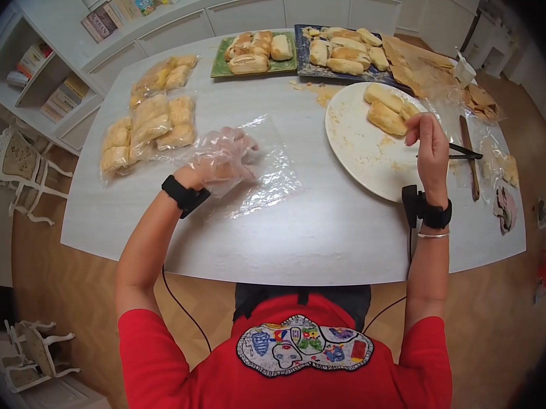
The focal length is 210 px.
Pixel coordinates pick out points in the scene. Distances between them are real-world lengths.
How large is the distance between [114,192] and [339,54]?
69.9 cm

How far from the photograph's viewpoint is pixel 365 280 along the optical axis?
13.31 inches

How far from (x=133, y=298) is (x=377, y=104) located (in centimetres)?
57.6

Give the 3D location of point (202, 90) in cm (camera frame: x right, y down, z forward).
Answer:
(-18.7, -31.3, 48.4)

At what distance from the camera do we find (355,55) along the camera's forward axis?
0.42 metres

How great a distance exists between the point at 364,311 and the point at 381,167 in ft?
1.36

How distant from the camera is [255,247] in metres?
0.37

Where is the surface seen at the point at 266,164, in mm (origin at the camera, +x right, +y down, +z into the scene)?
(-13, -79, 408)

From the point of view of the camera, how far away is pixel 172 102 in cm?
45.6

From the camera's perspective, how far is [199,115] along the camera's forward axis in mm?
456

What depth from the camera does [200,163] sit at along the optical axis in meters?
0.28

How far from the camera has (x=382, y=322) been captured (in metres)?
0.95

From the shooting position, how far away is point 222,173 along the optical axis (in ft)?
1.01

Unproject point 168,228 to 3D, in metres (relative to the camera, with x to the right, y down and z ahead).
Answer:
(-0.148, 0.034, 0.268)

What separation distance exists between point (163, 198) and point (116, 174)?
0.31 m

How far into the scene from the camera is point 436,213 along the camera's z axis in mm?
242

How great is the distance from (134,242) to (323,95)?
1.618 feet

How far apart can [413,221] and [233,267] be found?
1.098 feet
